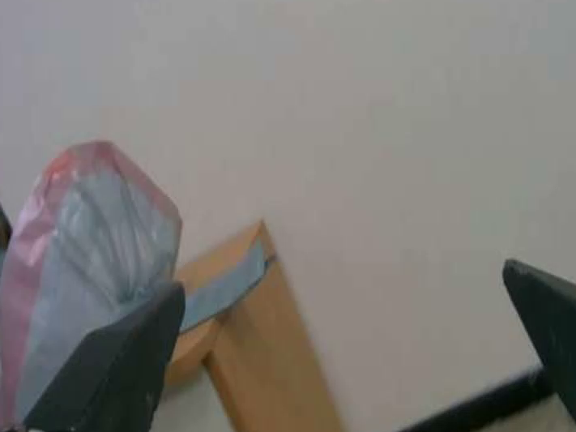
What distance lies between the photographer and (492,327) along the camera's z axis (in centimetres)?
71.7

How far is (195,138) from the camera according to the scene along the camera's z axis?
69.3 cm

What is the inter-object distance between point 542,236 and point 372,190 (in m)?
0.314

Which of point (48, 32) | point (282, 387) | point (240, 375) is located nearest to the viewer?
point (240, 375)

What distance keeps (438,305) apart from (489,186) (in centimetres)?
18.5

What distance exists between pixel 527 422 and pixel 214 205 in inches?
25.90

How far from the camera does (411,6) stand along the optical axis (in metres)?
0.619

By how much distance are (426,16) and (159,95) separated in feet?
1.464

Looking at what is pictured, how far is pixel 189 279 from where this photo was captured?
62.4cm

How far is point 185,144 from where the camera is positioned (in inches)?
27.41

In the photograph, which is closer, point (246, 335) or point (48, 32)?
point (246, 335)

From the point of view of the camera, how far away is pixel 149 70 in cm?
67.6

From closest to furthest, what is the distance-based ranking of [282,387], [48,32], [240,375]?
[240,375] → [282,387] → [48,32]

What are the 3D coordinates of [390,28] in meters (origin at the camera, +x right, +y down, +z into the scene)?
(0.165, -0.224, 0.629)

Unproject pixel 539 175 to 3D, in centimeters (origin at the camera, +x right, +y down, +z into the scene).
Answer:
(43.4, -5.3, 65.3)

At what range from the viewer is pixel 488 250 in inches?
27.06

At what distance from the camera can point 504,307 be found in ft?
2.311

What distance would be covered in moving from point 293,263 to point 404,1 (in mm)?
375

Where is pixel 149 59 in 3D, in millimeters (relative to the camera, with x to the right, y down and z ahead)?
(-226, -192, 674)

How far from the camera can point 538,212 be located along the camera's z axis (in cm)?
66.6

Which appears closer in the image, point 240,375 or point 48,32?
point 240,375

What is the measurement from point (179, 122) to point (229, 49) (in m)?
0.127
